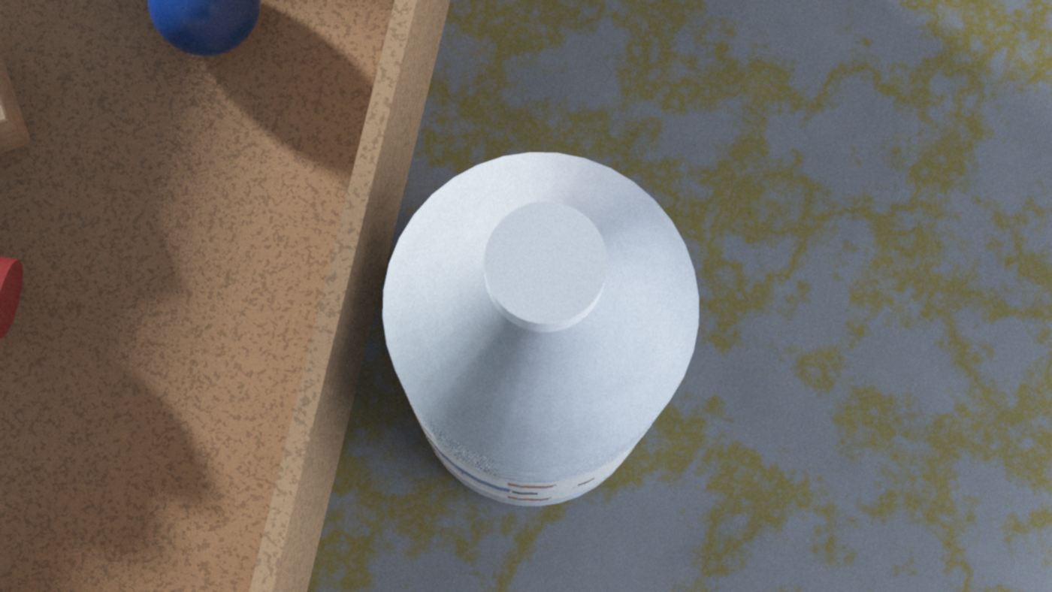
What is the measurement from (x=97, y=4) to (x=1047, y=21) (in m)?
0.373

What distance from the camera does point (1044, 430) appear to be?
0.835 meters

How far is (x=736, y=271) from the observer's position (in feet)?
2.765

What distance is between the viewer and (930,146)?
2.791 feet

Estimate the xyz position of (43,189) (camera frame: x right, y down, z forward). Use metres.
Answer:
(-0.187, -0.041, 0.842)

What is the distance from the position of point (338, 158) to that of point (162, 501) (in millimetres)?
147

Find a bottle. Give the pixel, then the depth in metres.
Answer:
[539,323], 0.526 metres

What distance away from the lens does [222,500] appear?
826mm

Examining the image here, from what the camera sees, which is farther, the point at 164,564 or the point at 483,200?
the point at 164,564

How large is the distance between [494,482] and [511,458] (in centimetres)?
11.8

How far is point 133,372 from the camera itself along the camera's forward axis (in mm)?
832

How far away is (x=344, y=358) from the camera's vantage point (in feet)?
2.512

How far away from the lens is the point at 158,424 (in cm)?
82.9

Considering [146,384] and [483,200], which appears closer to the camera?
[483,200]

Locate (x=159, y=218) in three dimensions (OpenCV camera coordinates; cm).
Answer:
(-14.1, -3.0, 84.1)

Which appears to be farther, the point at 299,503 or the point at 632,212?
the point at 299,503

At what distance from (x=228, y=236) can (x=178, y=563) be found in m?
0.126

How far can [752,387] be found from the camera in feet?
2.744
